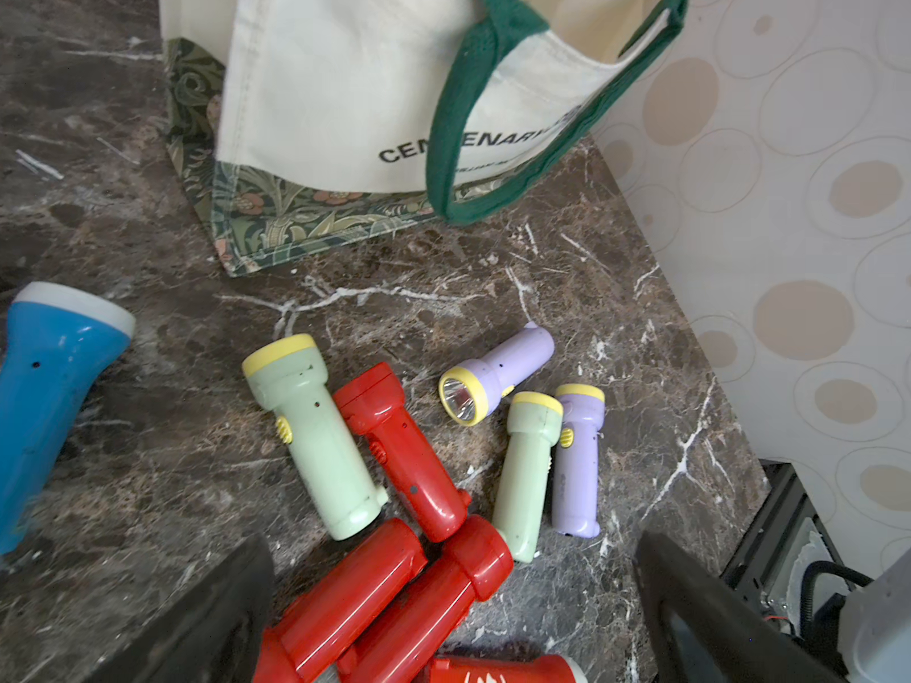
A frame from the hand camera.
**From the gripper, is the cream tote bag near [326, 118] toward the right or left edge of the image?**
Left.

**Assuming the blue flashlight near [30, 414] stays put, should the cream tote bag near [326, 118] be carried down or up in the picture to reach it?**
Down.

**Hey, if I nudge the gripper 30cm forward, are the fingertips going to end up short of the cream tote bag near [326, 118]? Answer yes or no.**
No.

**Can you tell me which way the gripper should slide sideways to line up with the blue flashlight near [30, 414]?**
Left.

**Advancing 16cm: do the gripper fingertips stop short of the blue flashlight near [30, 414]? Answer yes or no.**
No.

